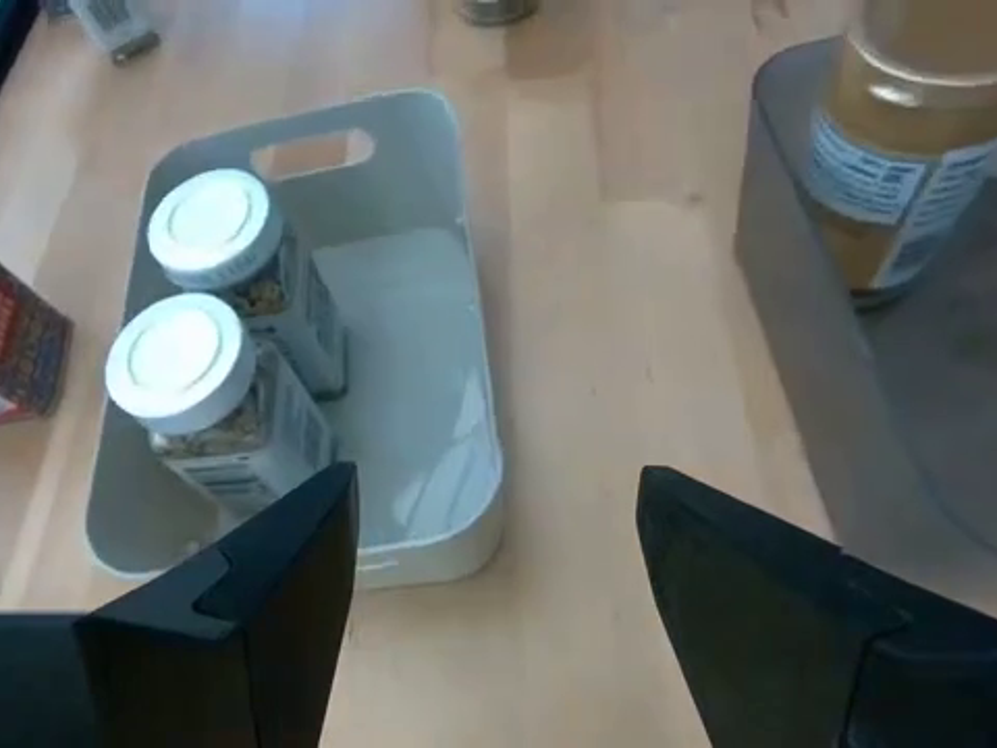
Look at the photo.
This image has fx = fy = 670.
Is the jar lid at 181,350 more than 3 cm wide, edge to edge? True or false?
True.
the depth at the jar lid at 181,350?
Its depth is about 20.5 cm.
